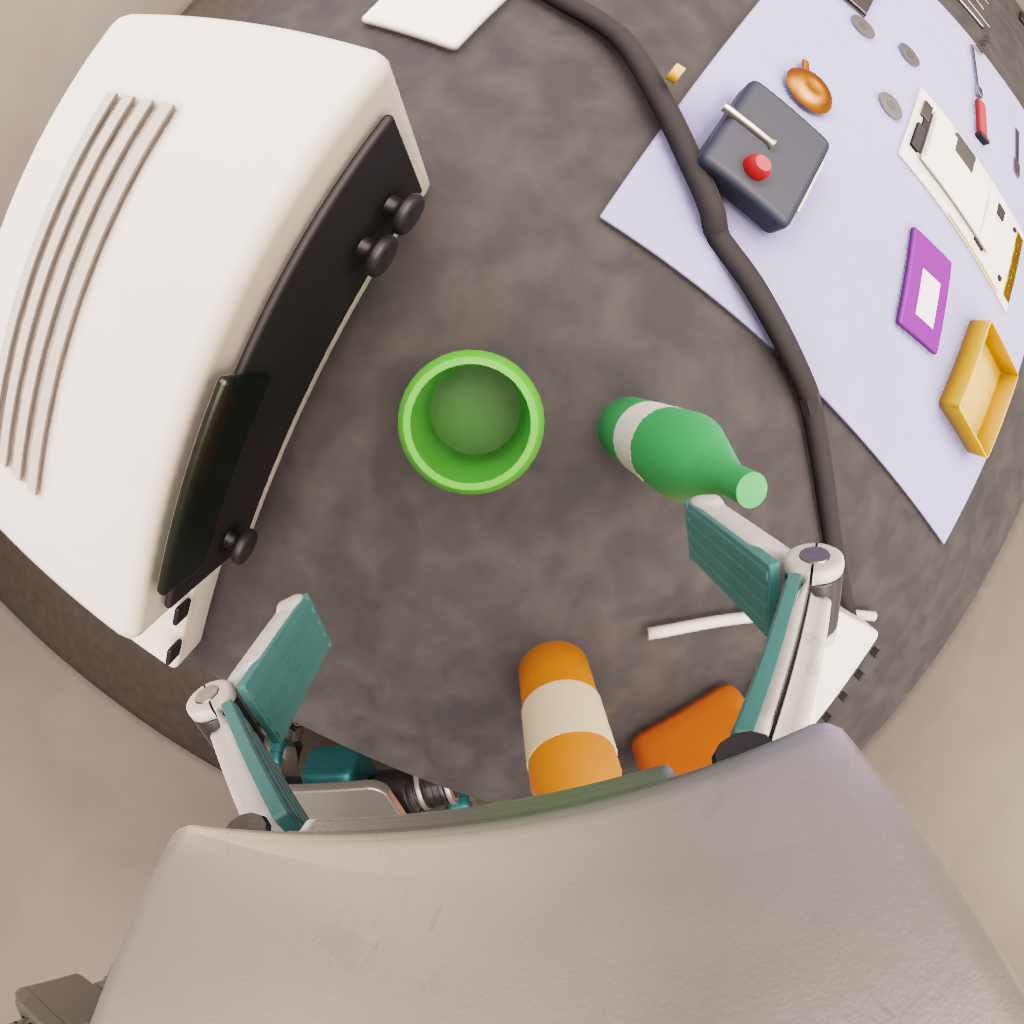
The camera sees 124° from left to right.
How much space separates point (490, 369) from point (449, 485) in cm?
11.5

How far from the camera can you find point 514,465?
26.8cm

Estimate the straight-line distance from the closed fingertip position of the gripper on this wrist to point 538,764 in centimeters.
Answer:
19.3

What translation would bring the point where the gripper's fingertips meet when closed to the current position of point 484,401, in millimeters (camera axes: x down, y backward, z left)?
(-106, -173, 15)

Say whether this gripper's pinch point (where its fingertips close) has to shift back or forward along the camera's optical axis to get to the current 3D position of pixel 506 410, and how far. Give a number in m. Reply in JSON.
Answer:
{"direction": "forward", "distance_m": 0.177}

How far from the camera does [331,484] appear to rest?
36.6cm

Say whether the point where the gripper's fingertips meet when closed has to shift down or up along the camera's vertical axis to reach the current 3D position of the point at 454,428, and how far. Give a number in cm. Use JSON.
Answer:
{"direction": "up", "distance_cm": 8.7}

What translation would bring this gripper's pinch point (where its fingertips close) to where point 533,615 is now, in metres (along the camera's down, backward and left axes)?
(0.067, -0.238, -0.024)

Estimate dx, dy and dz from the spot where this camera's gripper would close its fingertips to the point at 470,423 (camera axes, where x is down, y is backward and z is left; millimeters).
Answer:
(-90, -178, 26)

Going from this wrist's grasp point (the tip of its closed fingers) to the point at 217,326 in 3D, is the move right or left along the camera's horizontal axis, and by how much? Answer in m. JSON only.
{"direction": "left", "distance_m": 0.122}

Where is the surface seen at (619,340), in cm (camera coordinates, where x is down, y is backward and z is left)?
(-13.3, -34.2, -8.3)

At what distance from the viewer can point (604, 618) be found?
0.414 m

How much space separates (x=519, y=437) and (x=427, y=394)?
0.223 ft

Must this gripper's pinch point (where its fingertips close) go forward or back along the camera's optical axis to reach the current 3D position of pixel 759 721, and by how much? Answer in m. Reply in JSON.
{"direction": "back", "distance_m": 0.103}

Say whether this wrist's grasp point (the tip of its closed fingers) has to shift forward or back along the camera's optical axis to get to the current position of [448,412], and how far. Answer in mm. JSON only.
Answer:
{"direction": "forward", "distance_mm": 175}

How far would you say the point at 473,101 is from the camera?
276 millimetres

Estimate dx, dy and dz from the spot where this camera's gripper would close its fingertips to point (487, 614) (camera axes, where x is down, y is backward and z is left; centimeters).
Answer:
(6.6, -23.6, 1.6)

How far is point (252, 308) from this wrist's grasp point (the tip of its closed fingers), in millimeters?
164

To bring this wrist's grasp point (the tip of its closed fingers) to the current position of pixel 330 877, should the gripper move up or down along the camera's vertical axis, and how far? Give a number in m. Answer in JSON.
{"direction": "down", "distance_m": 0.018}

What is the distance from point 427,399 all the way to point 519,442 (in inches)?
2.89
